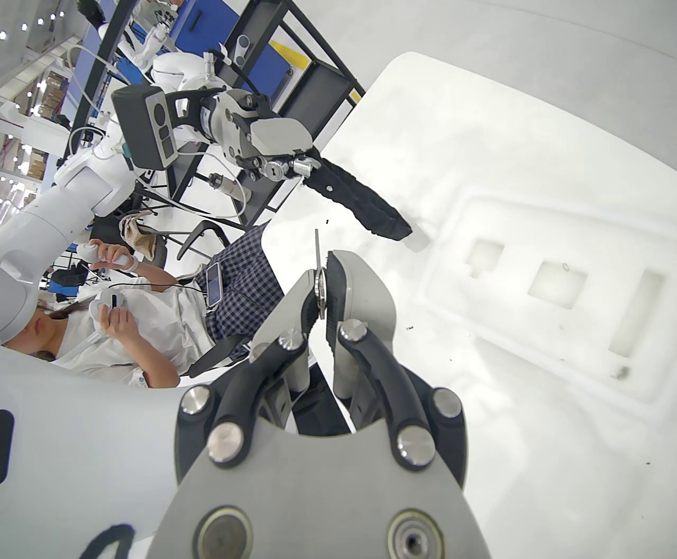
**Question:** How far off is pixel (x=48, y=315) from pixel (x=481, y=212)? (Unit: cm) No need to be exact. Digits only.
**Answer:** 112

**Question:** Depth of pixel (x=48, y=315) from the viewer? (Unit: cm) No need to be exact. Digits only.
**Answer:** 70

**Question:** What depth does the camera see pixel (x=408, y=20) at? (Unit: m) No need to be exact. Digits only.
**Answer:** 1.32

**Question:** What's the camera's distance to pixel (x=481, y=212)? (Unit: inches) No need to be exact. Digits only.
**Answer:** 14

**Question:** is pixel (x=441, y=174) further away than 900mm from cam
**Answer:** no

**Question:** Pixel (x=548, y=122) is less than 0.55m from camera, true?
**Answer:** yes

